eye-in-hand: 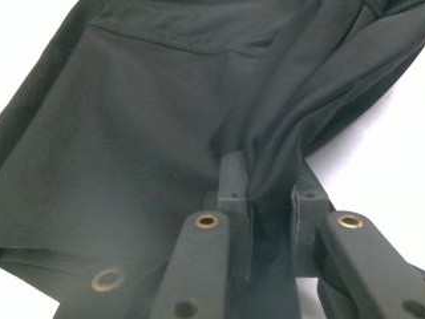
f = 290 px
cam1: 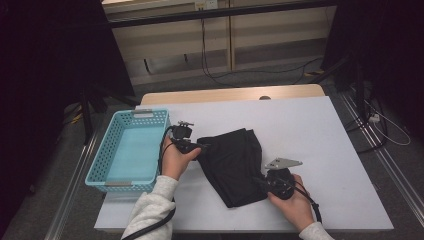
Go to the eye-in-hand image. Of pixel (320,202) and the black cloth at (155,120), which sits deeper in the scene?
Depth comparison of pixel (320,202) and the black cloth at (155,120): the farther is the black cloth at (155,120).
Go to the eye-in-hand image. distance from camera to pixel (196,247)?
The estimated depth of pixel (196,247) from the camera is 6.3 centimeters.
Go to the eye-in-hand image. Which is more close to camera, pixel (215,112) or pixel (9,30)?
For pixel (215,112) versus pixel (9,30), closer to the camera is pixel (215,112).
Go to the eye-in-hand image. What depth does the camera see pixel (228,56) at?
The z-distance from the camera to pixel (228,56) is 18.4 centimeters.
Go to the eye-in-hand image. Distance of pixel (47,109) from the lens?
Relative to the camera, pixel (47,109) sits at a depth of 19.3 centimeters.
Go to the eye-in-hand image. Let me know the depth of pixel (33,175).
The distance from the camera to pixel (33,175) comes out to 17.4 centimeters.
